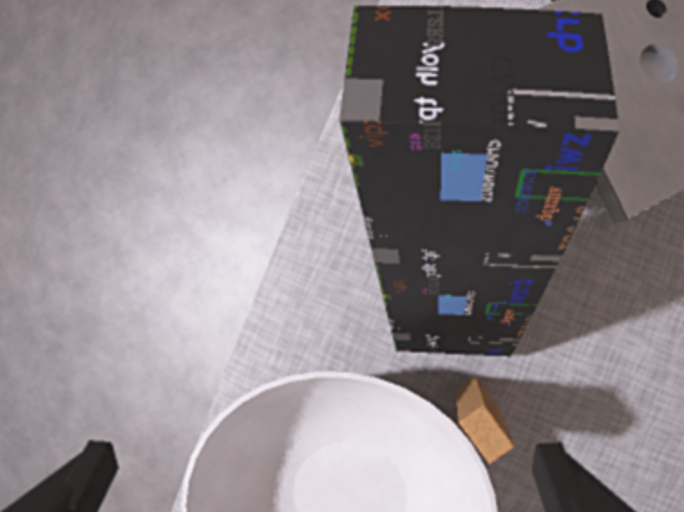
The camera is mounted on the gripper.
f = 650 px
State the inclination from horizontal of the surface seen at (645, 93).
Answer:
0°
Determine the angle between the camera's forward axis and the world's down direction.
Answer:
9°
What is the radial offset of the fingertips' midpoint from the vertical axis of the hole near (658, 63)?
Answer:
240 millimetres
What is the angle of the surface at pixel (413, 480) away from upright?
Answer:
77°
